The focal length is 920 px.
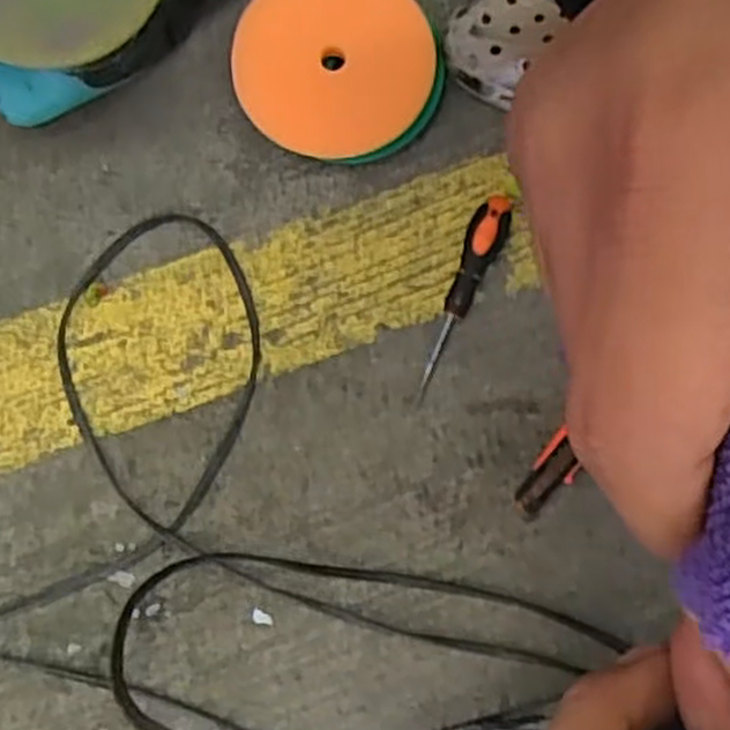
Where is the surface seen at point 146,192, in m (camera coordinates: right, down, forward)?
(-0.162, -0.128, 0.670)

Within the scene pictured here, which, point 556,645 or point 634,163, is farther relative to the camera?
point 556,645

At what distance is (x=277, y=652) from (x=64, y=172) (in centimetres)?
38.1

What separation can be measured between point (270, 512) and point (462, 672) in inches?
6.93

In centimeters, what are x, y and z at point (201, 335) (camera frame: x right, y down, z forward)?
(-12.0, -2.2, 67.0)

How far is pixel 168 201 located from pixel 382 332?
0.611 ft

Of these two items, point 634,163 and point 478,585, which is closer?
point 634,163

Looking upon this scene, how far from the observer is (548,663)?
66.2 cm

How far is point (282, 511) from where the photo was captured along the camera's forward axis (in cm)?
66.3

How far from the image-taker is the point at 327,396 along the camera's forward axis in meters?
0.672

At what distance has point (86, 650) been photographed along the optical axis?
25.63 inches

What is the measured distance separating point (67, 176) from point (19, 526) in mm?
256

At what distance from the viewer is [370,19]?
644 mm

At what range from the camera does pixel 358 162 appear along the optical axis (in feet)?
2.174

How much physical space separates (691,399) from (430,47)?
1.874 ft

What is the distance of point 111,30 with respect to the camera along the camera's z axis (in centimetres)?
52.4

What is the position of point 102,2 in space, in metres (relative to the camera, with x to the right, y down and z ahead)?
(-0.157, -0.216, 0.533)

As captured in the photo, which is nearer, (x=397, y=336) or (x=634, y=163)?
(x=634, y=163)

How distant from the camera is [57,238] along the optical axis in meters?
0.669

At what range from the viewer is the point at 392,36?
2.118ft

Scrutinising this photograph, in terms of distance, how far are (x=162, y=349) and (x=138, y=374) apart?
2.5 centimetres
